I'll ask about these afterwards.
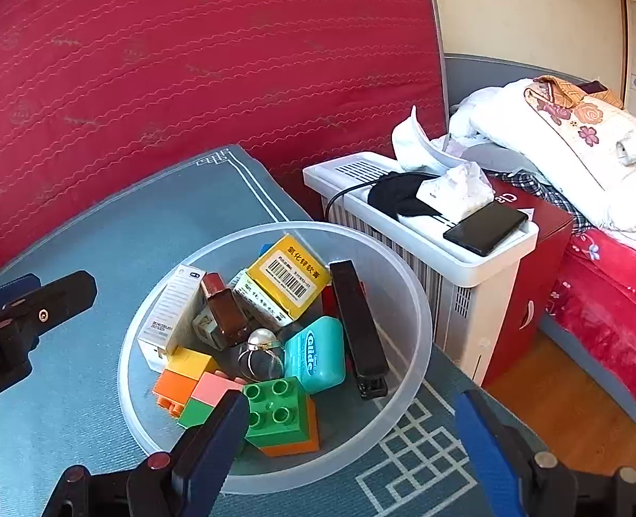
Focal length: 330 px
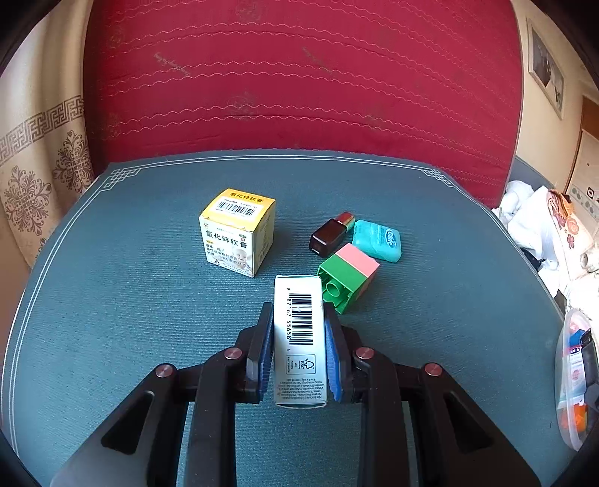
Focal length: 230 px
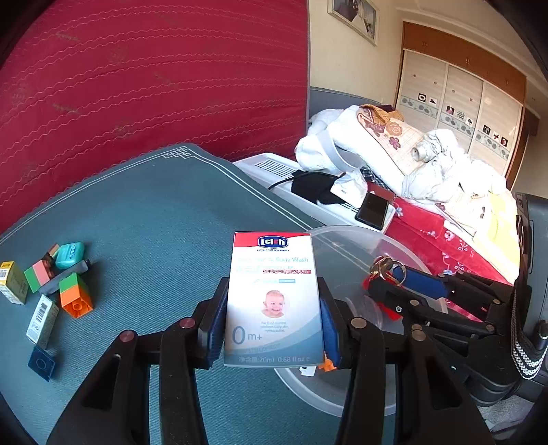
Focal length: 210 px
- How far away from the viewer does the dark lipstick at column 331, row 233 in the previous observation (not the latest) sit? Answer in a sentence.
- The estimated depth of the dark lipstick at column 331, row 233 in the previous observation (not the latest) from the camera is 20.7 centimeters.
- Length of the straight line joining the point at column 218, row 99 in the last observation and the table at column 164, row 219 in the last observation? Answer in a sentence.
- From the point at column 218, row 99 in the last observation to the table at column 164, row 219 in the last observation it is 55.2 centimeters.
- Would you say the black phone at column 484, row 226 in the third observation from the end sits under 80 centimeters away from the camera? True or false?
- True.
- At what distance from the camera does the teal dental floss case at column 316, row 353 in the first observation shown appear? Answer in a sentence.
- Seen from the camera, the teal dental floss case at column 316, row 353 in the first observation shown lies at a depth of 17.4 centimeters.
